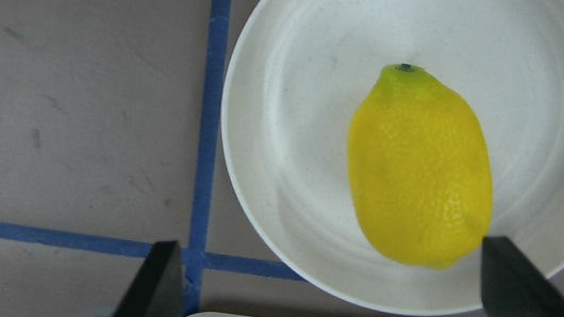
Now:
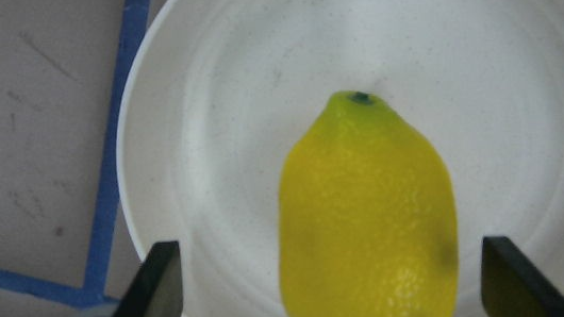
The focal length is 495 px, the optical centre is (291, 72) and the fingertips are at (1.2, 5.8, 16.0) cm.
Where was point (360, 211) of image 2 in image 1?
[417, 145]
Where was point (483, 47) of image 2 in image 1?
[491, 23]
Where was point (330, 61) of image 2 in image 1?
[374, 45]
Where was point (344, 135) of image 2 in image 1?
[398, 94]
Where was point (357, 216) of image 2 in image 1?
[415, 148]
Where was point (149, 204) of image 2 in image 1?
[245, 169]
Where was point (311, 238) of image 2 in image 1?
[383, 169]
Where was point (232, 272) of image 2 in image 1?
[310, 220]
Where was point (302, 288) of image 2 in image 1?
[379, 209]
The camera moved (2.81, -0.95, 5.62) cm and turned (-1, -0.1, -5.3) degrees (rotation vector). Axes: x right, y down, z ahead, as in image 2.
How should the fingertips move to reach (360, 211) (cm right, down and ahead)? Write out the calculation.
Same point in image 1: (417, 145)
Lens distortion: small
Corrected for the turn = (417, 145) rotated by (1, 0.1, 5.3) degrees = (411, 148)
Shift in y = 148 - 211 = -63 px
Pixels from centre = 148 - 72 = 76 px
Depth = (focal length * move down - pixels from centre * move ahead) / shift = (495 * (-0.95) - 76 * 5.62) / (-63) = (-470.25 - 427.12) / (-63) = -897.37 / (-63) = 14.2 cm
Right of the camera = (x - centre x) * depth / focal length = (360 - 291) * 14.2 / 495 = 2.0 cm
Down from the camera = (y - centre y) * depth / focal length = (211 - 72) * 14.2 / 495 = 4.0 cm
Offset = (right, down, depth) - fingertips = (2.0, 4.0, 14.2) - (1.2, 5.8, 16.0) = (0.8, -1.8, -1.8) cm
Between the fingers? no
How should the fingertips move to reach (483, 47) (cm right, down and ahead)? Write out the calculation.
Same point in image 1: (491, 23)
Lens distortion: small
Corrected for the turn = (491, 23) rotated by (1, 0.1, 5.3) degrees = (496, 33)
Shift in y = 33 - 47 = -14 px
Pixels from centre = 33 - 72 = -39 px
Depth = (focal length * move down - pixels from centre * move ahead) / shift = (495 * (-0.95) - (-39) * 5.62) / (-14) = (-470.25 - (-219.18)) / (-14) = -251.07 / (-14) = 17.9 cm
Right of the camera = (x - centre x) * depth / focal length = (483 - 291) * 17.9 / 495 = 6.9 cm
Down from the camera = (y - centre y) * depth / focal length = (47 - 72) * 17.9 / 495 = -0.9 cm
Offset = (right, down, depth) - fingertips = (6.9, -0.9, 17.9) - (1.2, 5.8, 16.0) = (5.7, -6.7, 1.9) cm
Between the fingers? no
